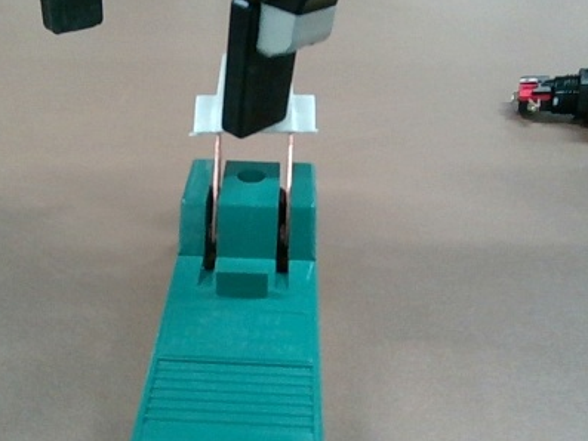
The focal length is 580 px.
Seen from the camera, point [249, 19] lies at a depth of 16 cm.
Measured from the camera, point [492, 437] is 16 cm away.
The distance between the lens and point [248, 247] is 17 cm.
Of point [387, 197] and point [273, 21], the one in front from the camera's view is point [273, 21].
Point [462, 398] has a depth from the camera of 17 cm.
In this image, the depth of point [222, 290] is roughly 16 cm.
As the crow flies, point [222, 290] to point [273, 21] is 8 cm.
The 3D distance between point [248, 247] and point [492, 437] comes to 9 cm.
